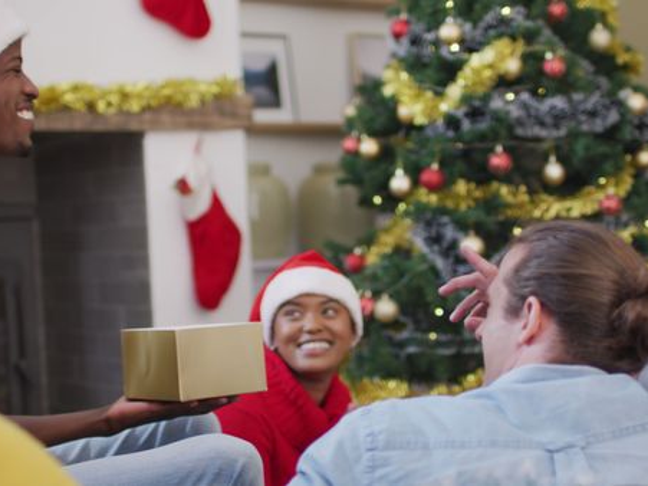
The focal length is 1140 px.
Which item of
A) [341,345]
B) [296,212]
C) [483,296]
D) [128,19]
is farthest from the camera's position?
[296,212]

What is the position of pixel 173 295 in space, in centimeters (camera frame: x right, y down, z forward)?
(-50, 17, 377)

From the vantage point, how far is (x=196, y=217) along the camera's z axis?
3.75 metres

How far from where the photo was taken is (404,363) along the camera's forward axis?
3.81m

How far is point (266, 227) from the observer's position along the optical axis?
4.64m

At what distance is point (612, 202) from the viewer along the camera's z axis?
3.67 meters

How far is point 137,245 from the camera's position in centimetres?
381

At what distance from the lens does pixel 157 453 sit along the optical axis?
5.15ft

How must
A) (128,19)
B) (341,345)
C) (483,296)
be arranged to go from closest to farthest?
(483,296), (341,345), (128,19)

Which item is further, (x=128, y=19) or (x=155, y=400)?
(x=128, y=19)

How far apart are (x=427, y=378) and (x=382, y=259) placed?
1.41 feet

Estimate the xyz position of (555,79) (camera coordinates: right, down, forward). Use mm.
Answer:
(755, -532, 3726)

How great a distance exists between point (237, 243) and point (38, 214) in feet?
3.16

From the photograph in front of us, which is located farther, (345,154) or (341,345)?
(345,154)

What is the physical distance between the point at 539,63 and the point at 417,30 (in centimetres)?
46

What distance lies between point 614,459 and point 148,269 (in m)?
2.72

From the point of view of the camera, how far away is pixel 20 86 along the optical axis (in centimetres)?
177

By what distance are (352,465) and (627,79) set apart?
303cm

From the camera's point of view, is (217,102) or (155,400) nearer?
(155,400)

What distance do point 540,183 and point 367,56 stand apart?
4.46 feet

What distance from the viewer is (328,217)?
468 centimetres

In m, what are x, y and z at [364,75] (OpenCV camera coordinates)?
(0.18, -0.73, 4.99)

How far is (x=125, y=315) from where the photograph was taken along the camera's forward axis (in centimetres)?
390
